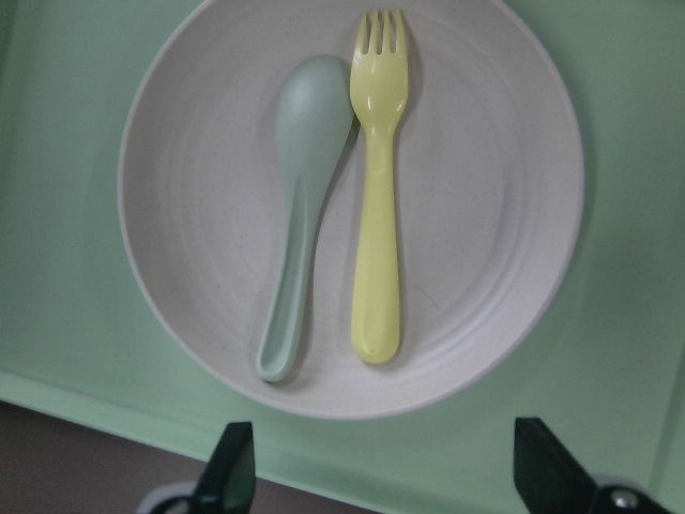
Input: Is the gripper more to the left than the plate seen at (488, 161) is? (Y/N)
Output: Y
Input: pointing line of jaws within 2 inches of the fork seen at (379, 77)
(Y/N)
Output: N
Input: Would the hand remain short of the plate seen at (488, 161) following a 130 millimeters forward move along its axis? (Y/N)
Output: N
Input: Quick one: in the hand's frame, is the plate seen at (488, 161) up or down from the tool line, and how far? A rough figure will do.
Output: 9 centimeters up
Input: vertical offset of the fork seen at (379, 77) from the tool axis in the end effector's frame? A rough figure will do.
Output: 13 centimeters up
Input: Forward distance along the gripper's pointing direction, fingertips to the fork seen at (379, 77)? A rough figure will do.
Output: 7 centimeters
